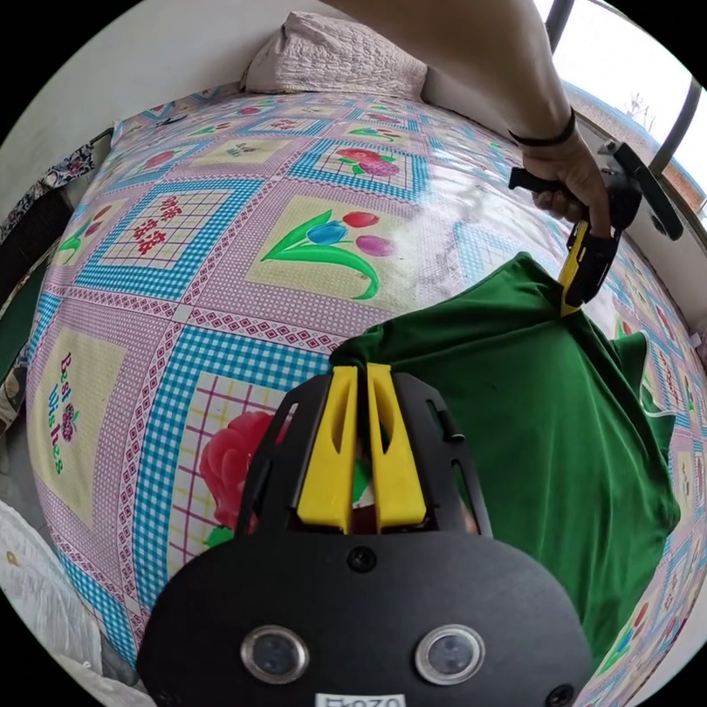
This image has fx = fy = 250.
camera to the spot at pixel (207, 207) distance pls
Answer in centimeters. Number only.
28.0
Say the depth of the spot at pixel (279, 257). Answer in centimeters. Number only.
23.9
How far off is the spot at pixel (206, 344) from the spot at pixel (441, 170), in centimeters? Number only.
53.5
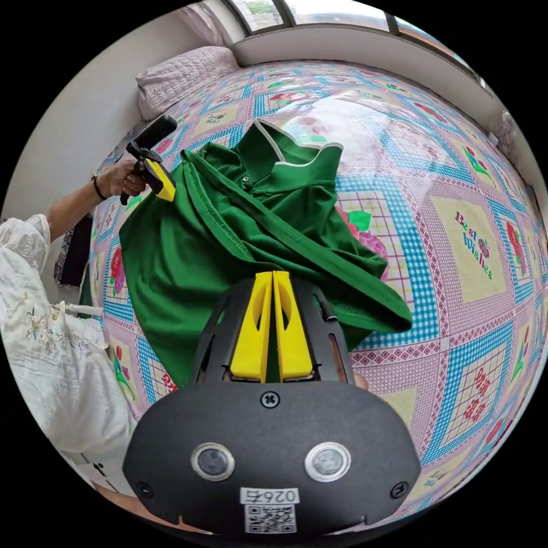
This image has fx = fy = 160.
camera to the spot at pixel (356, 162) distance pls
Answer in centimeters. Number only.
21.2
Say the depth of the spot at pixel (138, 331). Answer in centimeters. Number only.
25.4
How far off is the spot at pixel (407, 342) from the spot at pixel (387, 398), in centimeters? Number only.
7.5
